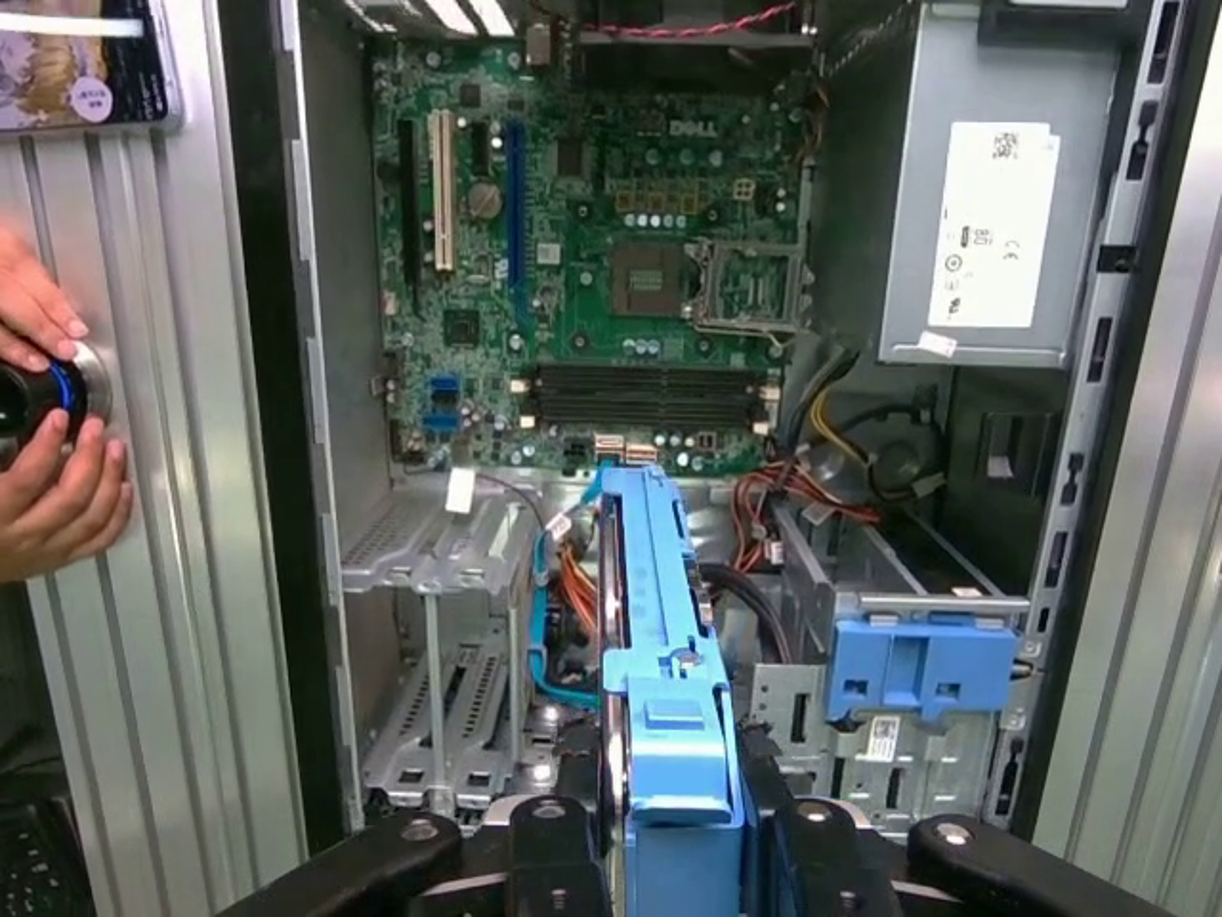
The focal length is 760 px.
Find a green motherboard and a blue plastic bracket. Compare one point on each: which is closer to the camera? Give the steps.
Green motherboard: at (611, 213), depth ≈ 43.7 cm
Blue plastic bracket: at (927, 660), depth ≈ 34.1 cm
Compare the depths: 34.1 < 43.7
Answer: blue plastic bracket
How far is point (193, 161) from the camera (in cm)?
45.2
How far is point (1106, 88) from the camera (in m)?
0.28
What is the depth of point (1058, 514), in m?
0.32
